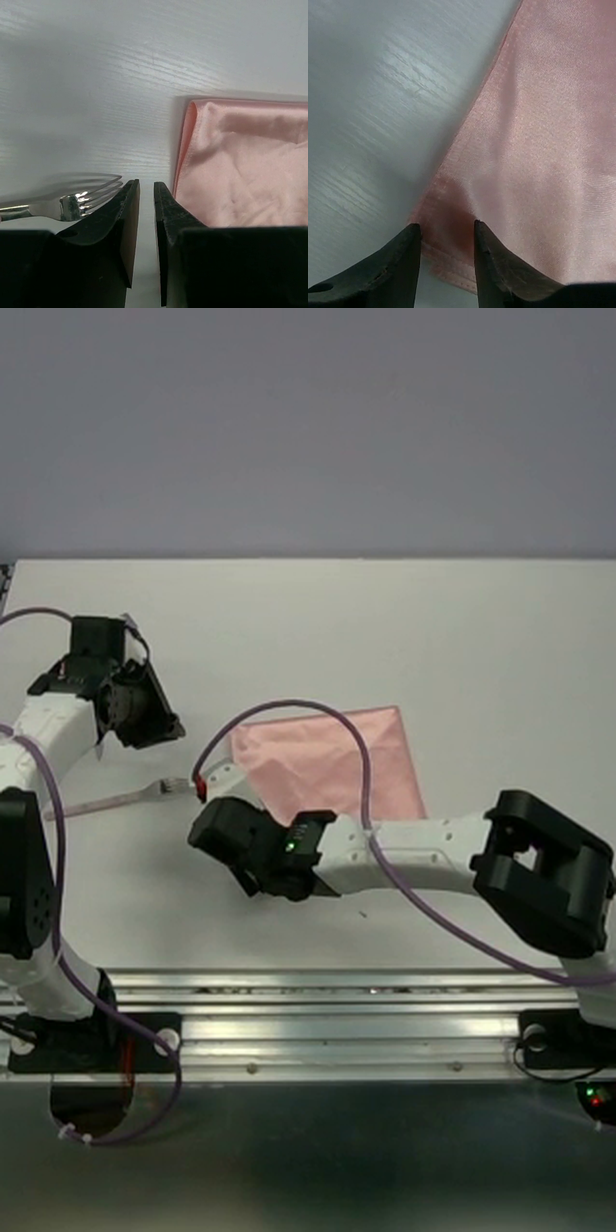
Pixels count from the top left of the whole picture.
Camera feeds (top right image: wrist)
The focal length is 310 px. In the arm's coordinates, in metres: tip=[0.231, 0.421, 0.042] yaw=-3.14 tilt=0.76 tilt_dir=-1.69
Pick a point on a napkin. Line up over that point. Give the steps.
Napkin: pixel (581, 141)
Spot straight below the gripper: (445, 224)
Error right in the picture ≈ 0.071 m
Error up in the picture ≈ 0.042 m
Picture right, in the arm's axes = (cos(yaw), sin(yaw)) = (cos(-3.14), sin(-3.14)) = (-1.000, -0.002)
Picture up, in the arm's axes = (-sin(yaw), cos(yaw)) = (0.002, -1.000)
Move = error right × picture right + error up × picture up = 0.071 × (-1.000, -0.002) + 0.042 × (0.002, -1.000) = (-0.071, -0.042) m
New position = tip + move = (0.231, 0.421) + (-0.071, -0.042) = (0.160, 0.379) m
Length of the move = √((-0.071)² + (-0.042)²) = 0.082 m
Already lined up (within 0.02 m)? 0.082 ≥ 0.02, so no
